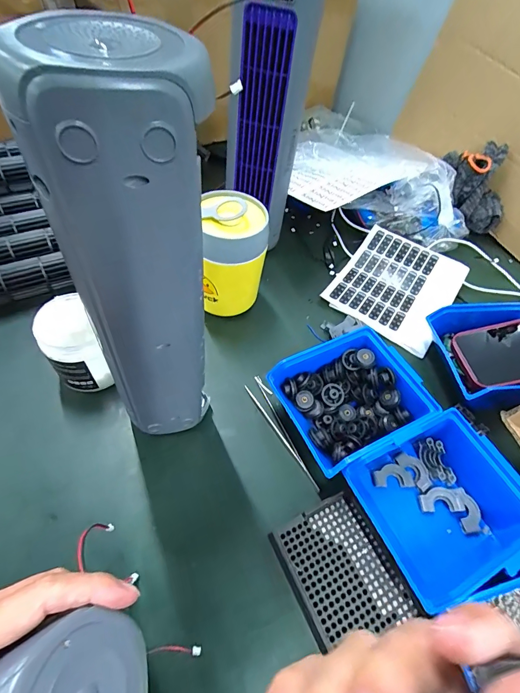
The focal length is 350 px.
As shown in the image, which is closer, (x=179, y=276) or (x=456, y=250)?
(x=179, y=276)

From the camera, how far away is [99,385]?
379mm

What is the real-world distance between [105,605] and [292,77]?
47.3 cm

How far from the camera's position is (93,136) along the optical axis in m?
0.137

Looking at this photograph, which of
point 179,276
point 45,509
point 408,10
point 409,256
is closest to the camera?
point 179,276

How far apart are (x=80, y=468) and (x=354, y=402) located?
29.4 cm

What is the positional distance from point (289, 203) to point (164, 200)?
0.477 meters

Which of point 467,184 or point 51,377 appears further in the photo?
point 467,184

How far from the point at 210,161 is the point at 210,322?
0.377 m

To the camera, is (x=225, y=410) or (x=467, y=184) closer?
(x=225, y=410)

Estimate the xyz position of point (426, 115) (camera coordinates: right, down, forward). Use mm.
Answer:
(323, -447, 683)

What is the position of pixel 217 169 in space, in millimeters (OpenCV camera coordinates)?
(-83, -344, 682)

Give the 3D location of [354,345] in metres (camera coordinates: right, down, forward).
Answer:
(0.107, -0.001, 0.400)

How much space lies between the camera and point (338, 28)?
741 mm

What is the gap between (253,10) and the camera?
32.3 cm

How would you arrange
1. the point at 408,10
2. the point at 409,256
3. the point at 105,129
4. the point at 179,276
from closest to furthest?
the point at 105,129 → the point at 179,276 → the point at 409,256 → the point at 408,10

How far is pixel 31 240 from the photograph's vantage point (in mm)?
476

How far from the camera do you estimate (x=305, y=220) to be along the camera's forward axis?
0.616 metres

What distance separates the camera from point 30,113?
5.30 inches

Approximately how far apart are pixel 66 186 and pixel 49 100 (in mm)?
38

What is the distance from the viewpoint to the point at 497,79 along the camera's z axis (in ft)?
2.004

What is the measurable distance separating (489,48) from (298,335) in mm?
592

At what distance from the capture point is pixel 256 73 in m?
0.364
